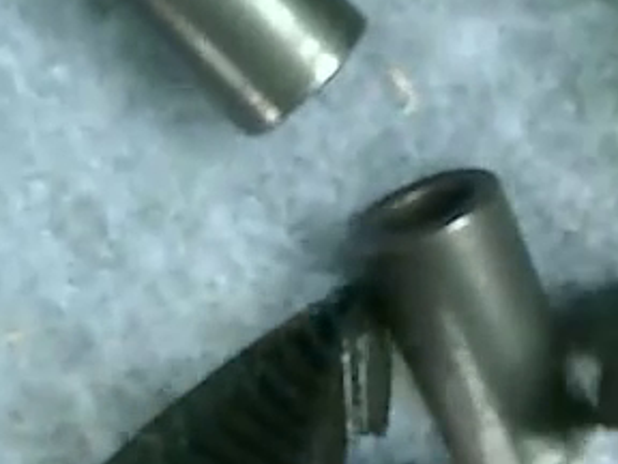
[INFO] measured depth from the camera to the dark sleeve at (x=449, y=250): 11 cm.
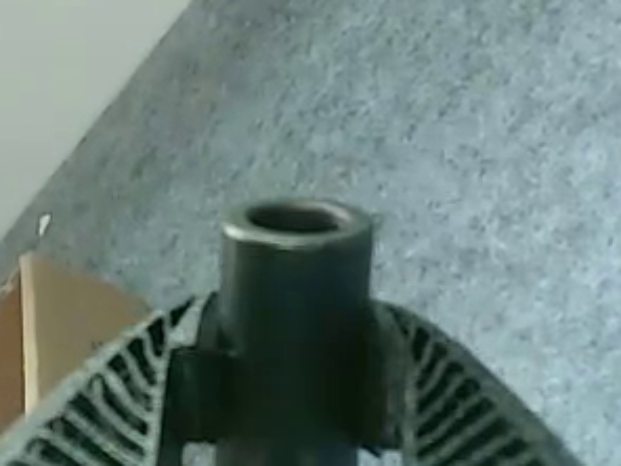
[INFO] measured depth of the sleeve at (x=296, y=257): 11 cm.
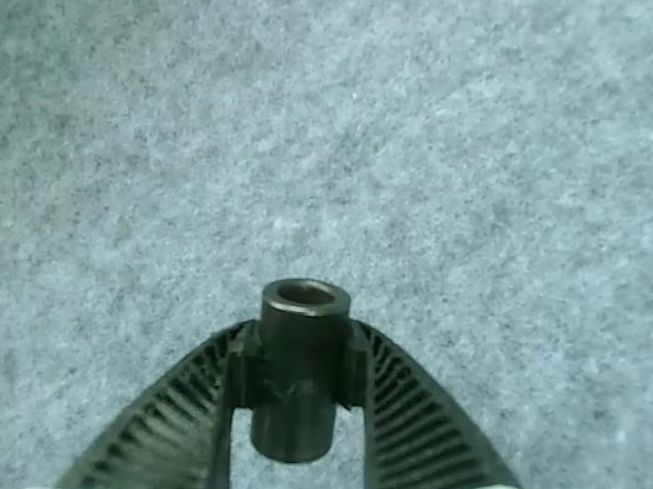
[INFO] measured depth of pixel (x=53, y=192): 21 cm.
